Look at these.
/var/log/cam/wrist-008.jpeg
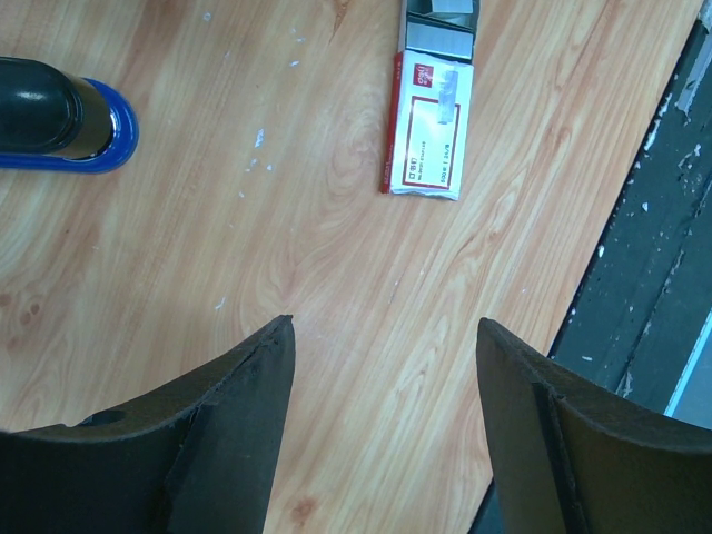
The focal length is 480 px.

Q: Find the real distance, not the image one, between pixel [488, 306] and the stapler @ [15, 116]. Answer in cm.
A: 23.2
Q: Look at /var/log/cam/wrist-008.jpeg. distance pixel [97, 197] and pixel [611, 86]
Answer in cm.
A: 28.2
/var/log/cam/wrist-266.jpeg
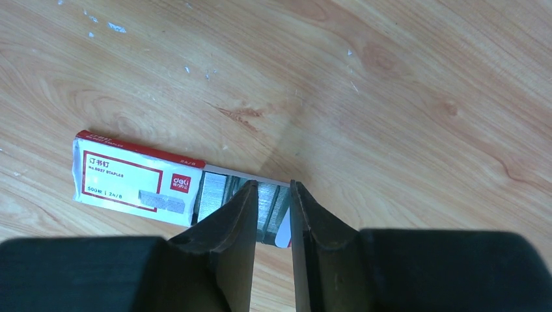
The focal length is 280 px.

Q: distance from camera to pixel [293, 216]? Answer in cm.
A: 12.6
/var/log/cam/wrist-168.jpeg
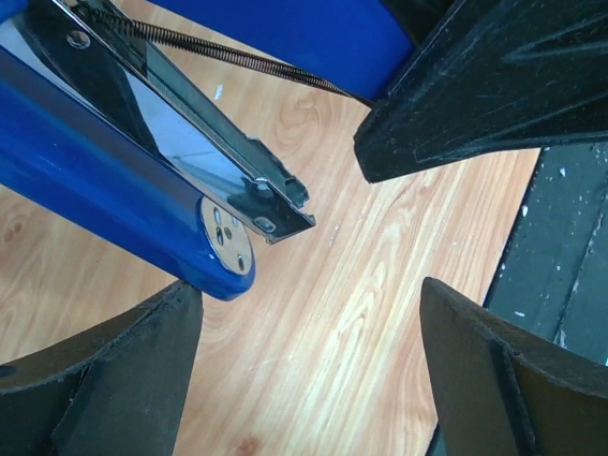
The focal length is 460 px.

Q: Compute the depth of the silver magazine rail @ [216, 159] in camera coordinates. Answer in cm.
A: 9.7
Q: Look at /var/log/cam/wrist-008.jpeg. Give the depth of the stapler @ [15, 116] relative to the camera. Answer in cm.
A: 14.5
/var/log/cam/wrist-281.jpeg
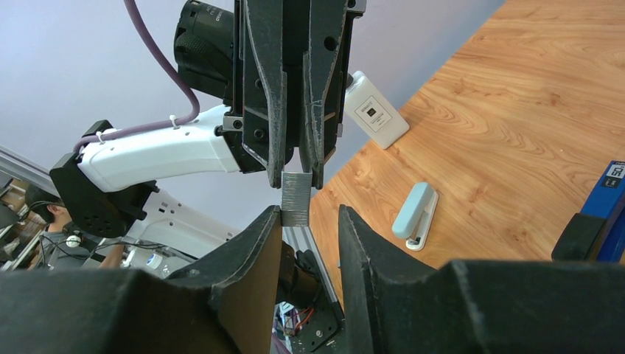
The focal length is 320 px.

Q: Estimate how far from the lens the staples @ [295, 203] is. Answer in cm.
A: 13.5
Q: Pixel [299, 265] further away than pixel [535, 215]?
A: Yes.
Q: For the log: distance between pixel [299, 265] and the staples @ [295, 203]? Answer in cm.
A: 53.1
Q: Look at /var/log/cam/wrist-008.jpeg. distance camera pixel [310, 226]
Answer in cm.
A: 23.9
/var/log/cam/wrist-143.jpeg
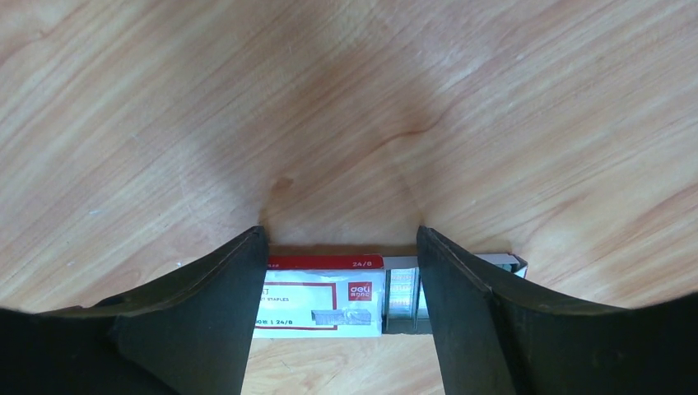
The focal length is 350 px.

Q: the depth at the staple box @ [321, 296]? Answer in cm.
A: 15.2
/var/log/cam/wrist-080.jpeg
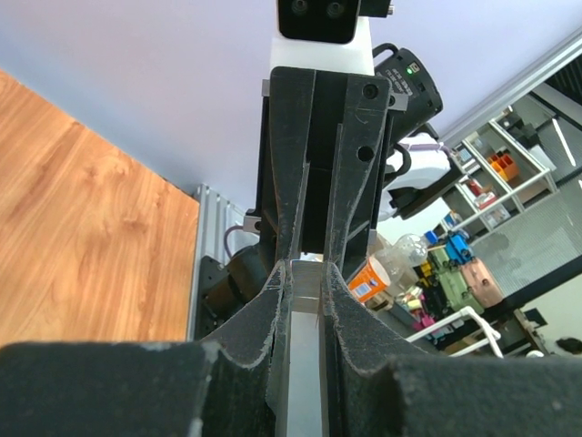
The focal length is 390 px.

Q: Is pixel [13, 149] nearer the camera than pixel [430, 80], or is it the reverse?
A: pixel [430, 80]
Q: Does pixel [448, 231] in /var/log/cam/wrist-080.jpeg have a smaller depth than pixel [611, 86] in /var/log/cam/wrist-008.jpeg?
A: No.
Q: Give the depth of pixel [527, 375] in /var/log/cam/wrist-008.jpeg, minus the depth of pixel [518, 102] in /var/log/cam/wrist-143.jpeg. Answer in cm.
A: -3.2
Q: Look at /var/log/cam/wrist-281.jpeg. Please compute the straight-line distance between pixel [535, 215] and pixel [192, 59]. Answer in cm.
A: 43.1
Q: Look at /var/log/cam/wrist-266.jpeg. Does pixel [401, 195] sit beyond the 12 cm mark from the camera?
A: Yes.
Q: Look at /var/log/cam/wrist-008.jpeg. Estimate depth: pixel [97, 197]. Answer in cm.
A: 21.0
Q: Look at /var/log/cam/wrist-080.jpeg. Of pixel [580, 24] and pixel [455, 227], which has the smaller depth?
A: pixel [580, 24]
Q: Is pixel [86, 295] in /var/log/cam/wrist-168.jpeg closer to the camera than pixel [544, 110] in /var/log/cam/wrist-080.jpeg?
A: Yes.
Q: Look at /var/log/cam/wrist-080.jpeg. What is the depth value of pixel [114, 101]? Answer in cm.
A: 72.0
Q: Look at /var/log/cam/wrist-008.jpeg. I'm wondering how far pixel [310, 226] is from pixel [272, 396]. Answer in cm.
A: 13.1
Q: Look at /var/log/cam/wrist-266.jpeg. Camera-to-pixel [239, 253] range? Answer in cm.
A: 8.2
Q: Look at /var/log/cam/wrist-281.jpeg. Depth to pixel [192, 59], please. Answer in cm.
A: 25.6
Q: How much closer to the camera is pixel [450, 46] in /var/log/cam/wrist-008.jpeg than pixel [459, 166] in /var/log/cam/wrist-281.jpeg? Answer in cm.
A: 29.0
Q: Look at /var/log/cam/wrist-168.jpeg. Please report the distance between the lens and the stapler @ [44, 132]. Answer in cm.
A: 8.6
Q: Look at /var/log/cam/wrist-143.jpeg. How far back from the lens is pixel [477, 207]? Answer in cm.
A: 14.5
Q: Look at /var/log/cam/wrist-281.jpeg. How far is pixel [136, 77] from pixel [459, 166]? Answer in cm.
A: 63.6
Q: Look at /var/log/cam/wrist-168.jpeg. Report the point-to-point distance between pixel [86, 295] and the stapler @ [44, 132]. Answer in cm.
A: 16.7
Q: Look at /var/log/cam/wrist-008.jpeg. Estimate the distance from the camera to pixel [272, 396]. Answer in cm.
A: 11.9
